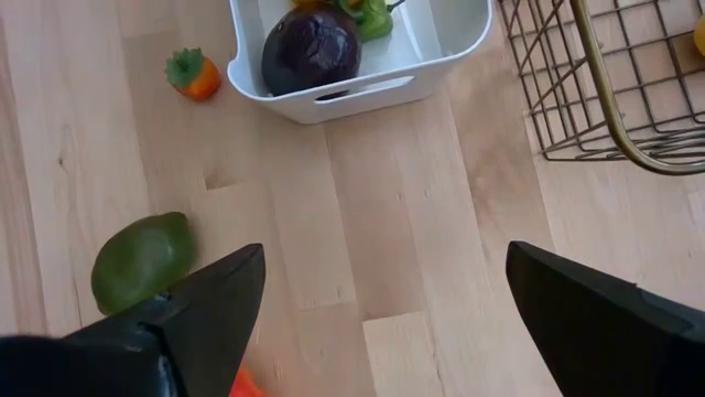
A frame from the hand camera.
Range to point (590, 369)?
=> 7.5 centimeters
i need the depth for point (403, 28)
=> 25.9 centimeters
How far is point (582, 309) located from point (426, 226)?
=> 17.7 centimeters
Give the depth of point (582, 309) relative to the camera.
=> 7.7 centimeters
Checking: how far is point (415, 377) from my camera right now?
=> 24.8 centimeters
